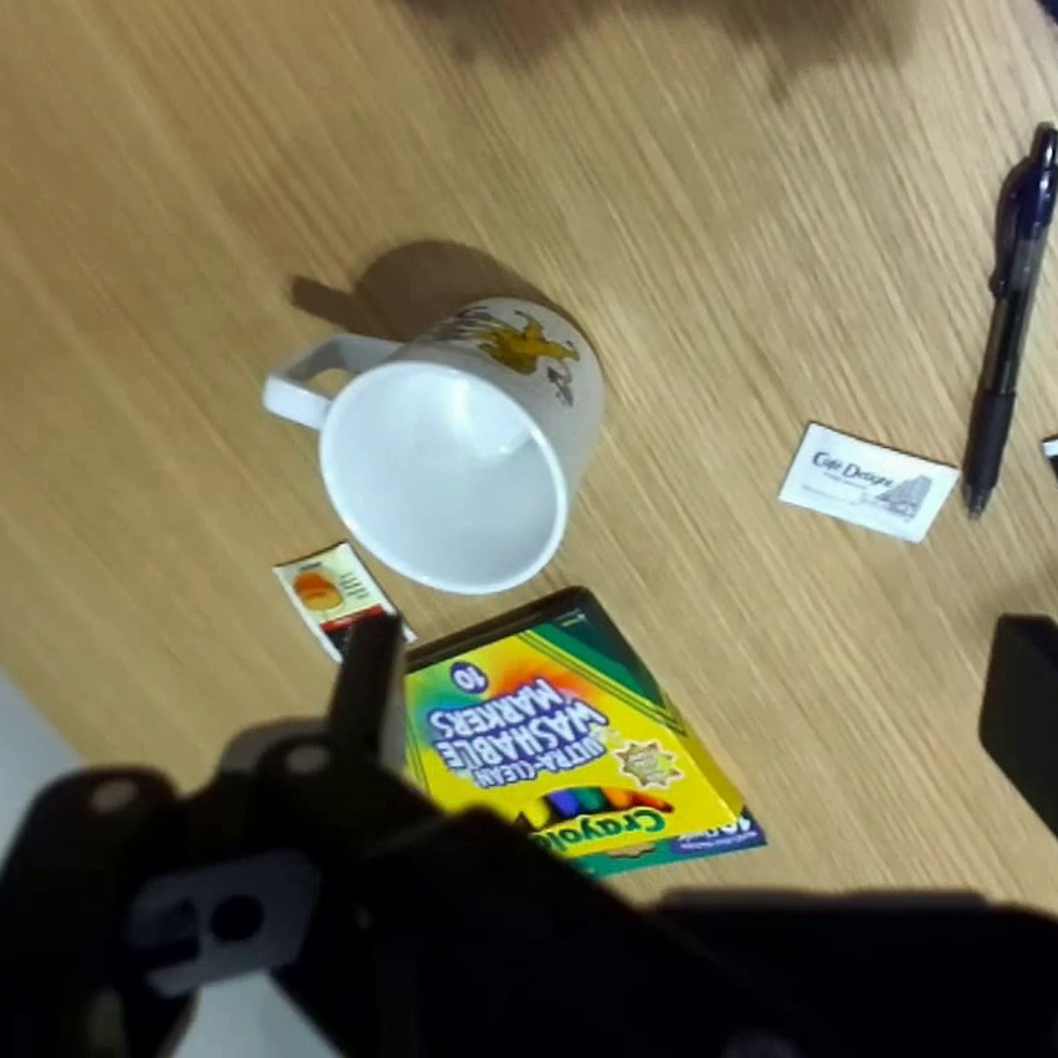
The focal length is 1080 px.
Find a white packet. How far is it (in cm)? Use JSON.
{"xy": [872, 479], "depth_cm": 41.2}
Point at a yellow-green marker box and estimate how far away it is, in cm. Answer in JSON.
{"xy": [556, 733], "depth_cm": 53.5}
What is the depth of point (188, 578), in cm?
59.1
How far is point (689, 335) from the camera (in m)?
0.412
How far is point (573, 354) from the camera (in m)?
0.404
